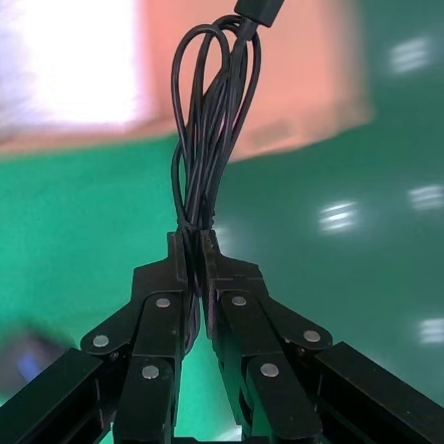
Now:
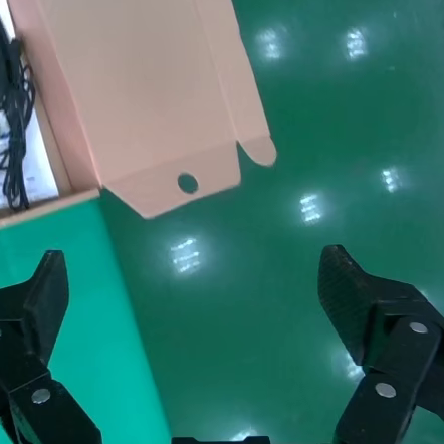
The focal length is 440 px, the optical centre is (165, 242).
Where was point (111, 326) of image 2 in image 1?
hidden
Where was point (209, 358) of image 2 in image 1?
hidden
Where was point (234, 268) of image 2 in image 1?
[303, 224]
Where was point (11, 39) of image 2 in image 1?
out of view
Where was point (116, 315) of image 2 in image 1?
hidden
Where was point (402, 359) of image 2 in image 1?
on the gripper
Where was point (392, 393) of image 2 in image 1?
on the gripper
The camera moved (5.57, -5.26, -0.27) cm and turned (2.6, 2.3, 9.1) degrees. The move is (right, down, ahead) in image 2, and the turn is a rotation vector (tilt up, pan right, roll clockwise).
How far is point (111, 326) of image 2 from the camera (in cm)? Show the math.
In image 1: hidden, so can't triangulate
Depth by eye ≈ 46.2 cm
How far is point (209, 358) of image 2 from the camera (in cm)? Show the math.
In image 1: hidden, so can't triangulate
Depth by eye ≈ 51.4 cm
